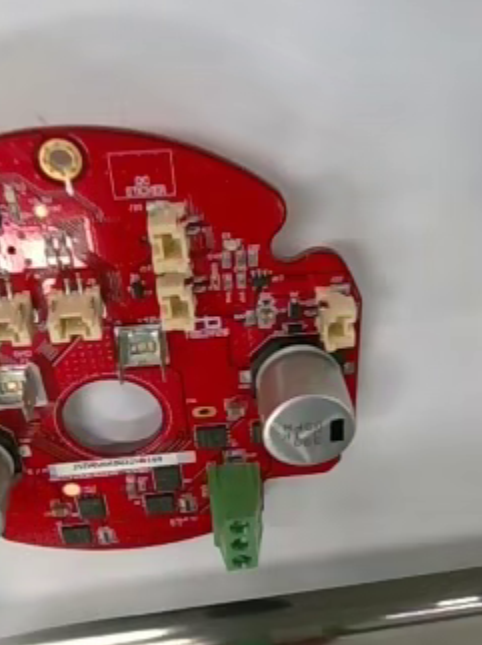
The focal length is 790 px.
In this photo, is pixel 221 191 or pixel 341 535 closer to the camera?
pixel 221 191

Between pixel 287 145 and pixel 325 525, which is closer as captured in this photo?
pixel 287 145

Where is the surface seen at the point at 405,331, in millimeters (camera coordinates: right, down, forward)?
(32, 2, 151)

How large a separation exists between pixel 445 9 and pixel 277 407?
2.74 inches

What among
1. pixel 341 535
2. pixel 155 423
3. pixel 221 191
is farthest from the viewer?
pixel 341 535

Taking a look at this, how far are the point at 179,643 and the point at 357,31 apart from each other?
130mm

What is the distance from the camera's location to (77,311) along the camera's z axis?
5.07 inches

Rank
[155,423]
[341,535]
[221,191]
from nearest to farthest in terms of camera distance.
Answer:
[221,191], [155,423], [341,535]

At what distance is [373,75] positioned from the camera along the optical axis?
0.132m

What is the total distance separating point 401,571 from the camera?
17.9 cm

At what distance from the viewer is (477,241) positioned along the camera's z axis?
0.475 feet

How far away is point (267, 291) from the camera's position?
0.133m

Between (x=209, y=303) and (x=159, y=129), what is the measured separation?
0.029 m

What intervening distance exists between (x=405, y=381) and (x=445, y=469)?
0.026m

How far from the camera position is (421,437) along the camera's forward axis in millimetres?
162

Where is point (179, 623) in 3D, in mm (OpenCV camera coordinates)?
(-14, 69, 175)

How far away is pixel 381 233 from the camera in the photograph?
14.3 centimetres

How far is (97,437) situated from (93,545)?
0.095ft

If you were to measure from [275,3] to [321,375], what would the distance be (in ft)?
0.193

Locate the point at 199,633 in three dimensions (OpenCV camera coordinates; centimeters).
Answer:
(-1.0, 7.0, 17.4)

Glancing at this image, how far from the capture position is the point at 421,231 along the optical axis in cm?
14.3

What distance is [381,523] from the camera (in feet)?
0.563

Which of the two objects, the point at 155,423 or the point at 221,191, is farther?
the point at 155,423
